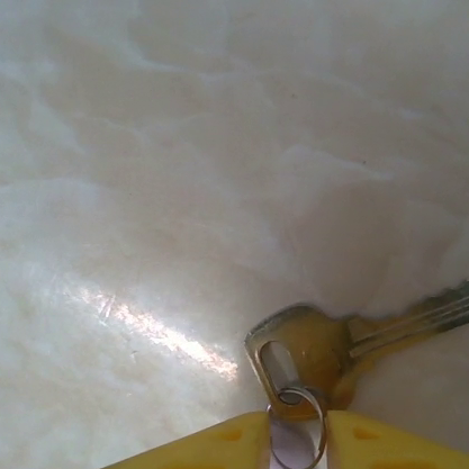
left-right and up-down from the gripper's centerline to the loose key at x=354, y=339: right: 1 centimetre / up: 2 centimetres
